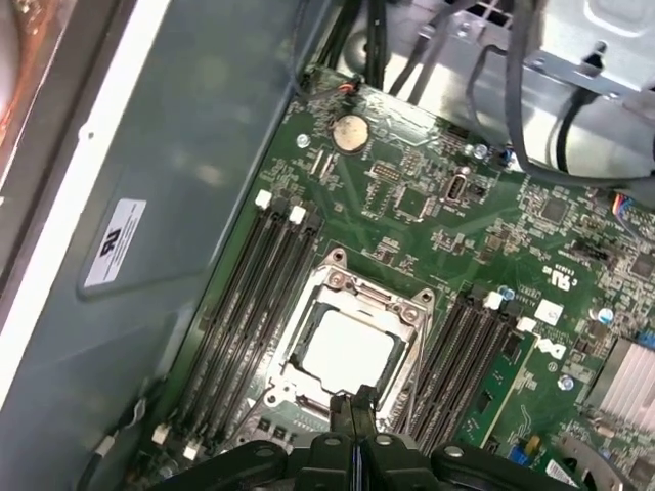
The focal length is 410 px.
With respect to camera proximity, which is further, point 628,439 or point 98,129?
point 628,439

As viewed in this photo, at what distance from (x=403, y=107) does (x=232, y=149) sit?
10.3 centimetres

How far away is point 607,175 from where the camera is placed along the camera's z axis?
0.785 feet

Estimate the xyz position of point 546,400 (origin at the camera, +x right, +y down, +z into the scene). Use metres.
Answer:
(0.127, 0.087, 0.233)

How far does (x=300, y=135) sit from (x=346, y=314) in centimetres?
10.6

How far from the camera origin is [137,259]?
150 millimetres

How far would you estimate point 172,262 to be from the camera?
0.602 feet

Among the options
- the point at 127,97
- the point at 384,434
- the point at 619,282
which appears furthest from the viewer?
the point at 619,282

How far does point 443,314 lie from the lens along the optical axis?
0.235 m

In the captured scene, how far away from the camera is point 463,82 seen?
0.242 meters

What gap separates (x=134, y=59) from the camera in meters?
0.087

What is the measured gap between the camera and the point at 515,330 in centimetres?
22.1

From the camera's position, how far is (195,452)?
230 mm

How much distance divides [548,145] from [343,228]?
0.132m

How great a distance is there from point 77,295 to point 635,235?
0.262 meters

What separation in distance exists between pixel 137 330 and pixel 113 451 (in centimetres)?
8.2

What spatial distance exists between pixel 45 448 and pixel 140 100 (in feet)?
0.440

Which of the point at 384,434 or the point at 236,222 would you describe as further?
the point at 236,222

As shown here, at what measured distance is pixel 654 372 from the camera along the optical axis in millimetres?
220

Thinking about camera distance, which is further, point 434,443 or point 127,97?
point 434,443

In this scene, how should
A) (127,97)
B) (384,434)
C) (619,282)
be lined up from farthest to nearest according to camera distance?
1. (619,282)
2. (384,434)
3. (127,97)

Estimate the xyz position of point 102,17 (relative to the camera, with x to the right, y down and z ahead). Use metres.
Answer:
(-0.049, -0.051, 0.087)

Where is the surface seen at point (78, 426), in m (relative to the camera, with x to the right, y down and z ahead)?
(-0.104, 0.074, 0.169)
